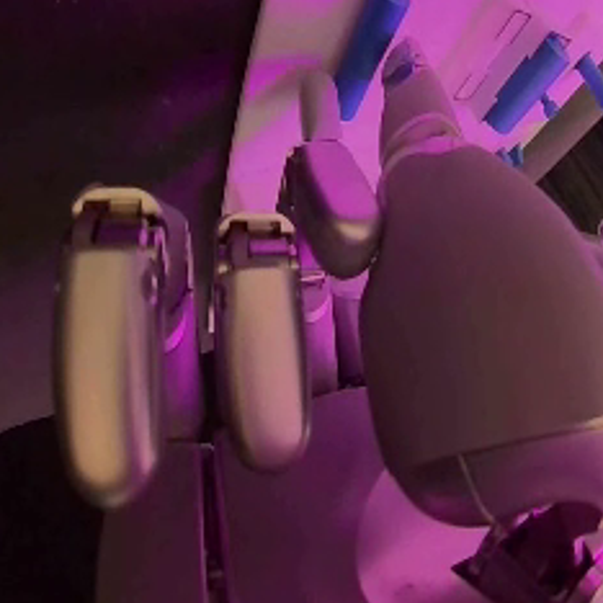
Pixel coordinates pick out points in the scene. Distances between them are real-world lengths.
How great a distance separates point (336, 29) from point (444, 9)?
53 millimetres

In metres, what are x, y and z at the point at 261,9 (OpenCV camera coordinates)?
(-0.016, -0.072, 0.094)

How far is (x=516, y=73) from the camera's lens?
0.15m

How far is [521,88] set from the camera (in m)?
0.15

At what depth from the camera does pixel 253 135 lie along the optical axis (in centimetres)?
14.3

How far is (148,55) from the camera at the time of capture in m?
0.10

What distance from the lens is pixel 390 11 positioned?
9.1 centimetres

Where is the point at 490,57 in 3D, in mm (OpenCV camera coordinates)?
(97, -99, 141)

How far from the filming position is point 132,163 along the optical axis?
0.13 m

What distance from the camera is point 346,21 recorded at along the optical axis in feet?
0.35

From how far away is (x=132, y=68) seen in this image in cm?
9.8

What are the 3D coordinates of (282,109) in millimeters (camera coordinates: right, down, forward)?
(-10, -63, 136)

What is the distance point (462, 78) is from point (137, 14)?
0.16m

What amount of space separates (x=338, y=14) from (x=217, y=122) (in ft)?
0.20

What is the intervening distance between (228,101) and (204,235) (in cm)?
8.8

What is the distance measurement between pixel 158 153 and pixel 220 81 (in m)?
0.04

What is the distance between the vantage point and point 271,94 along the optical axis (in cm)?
12.6
